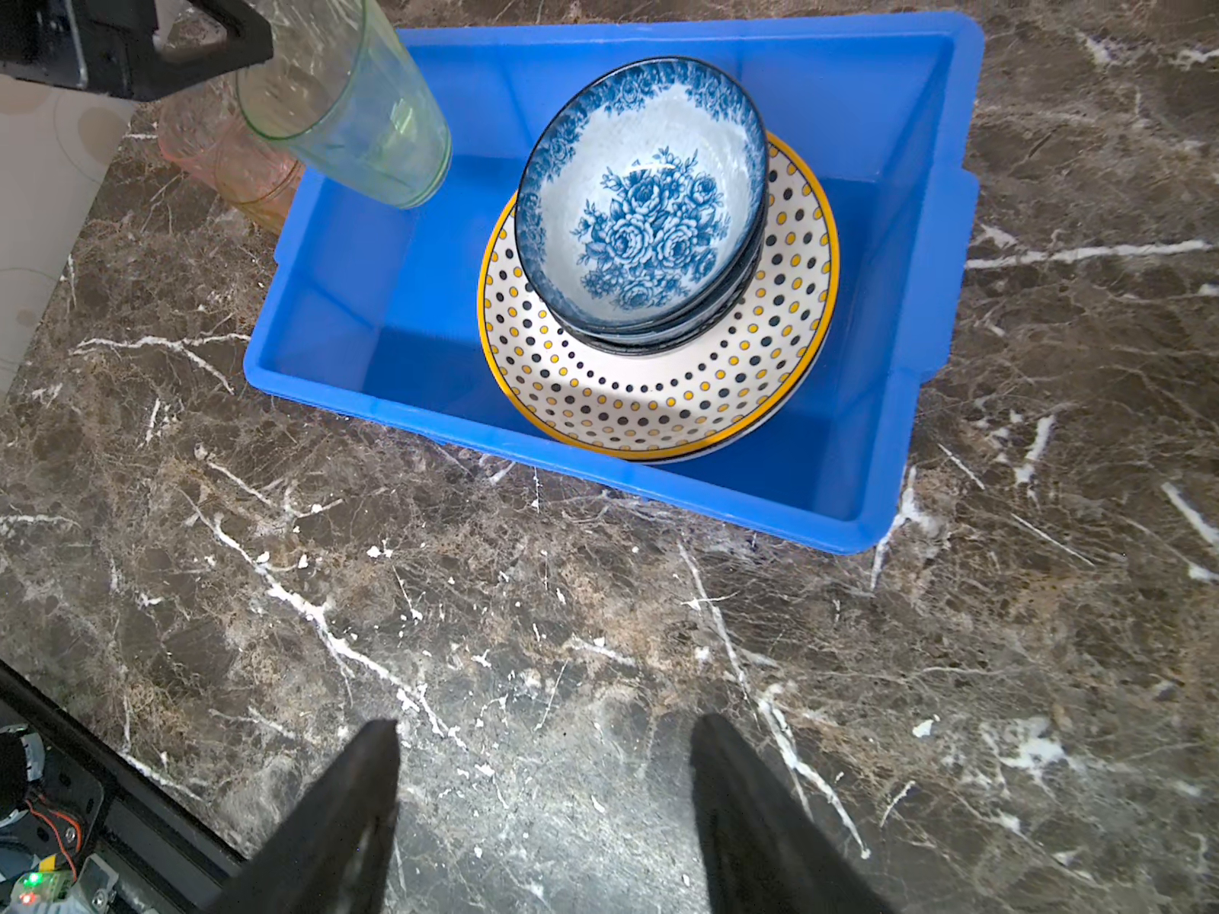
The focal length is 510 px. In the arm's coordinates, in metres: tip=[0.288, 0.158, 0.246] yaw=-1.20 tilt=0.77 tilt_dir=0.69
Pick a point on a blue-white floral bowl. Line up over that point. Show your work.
Blue-white floral bowl: pixel (642, 199)
Spot straight below the gripper: (655, 638)
Offset right in the image ≈ 0.015 m (measured parallel to the ground, though from here the point appears left of the landing spot)
Offset up in the image ≈ 0.218 m
Image right, in the arm's axes = (cos(yaw), sin(yaw)) = (cos(-1.20), sin(-1.20)) = (0.362, -0.932)
Image up, in the arm's axes = (-sin(yaw), cos(yaw)) = (0.932, 0.362)
Move = offset right × image right + offset up × image up = 0.015 × (0.362, -0.932) + 0.218 × (0.932, 0.362) = (0.209, 0.065) m
Target = tip + move = (0.288, 0.158) + (0.209, 0.065) = (0.497, 0.223) m
Distance to move = √(0.209² + 0.065²) = 0.219 m
Already lined up (within 0.02 m)? 0.219 ≥ 0.02, so no
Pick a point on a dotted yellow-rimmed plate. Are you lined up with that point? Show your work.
Dotted yellow-rimmed plate: pixel (654, 397)
Spot straight below the gripper: (655, 638)
Offset right in the image ≈ 0.011 m
Offset up in the image ≈ 0.132 m
Image right, in the arm's axes = (cos(yaw), sin(yaw)) = (cos(-1.20), sin(-1.20)) = (0.362, -0.932)
Image up, in the arm's axes = (-sin(yaw), cos(yaw)) = (0.932, 0.362)
Move = offset right × image right + offset up × image up = 0.011 × (0.362, -0.932) + 0.132 × (0.932, 0.362) = (0.127, 0.038) m
Target = tip + move = (0.288, 0.158) + (0.127, 0.038) = (0.415, 0.196) m
Distance to move = √(0.127² + 0.038²) = 0.133 m
Lined up (within 0.02 m)? 0.133 ≥ 0.02, so no
